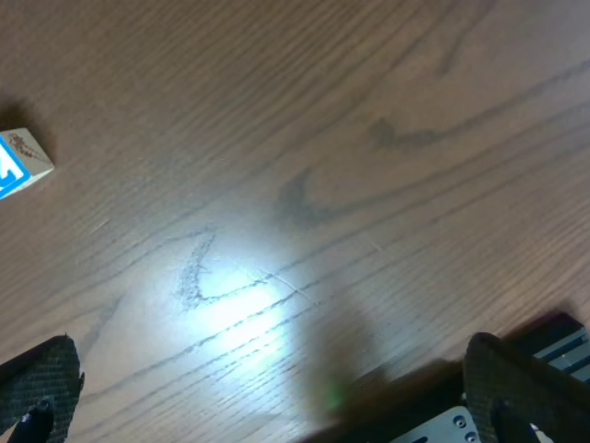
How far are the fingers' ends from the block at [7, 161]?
Looks like 20.4 centimeters.
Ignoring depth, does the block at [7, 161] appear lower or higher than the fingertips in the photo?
The block at [7, 161] is higher in the photo.
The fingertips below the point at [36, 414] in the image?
No.
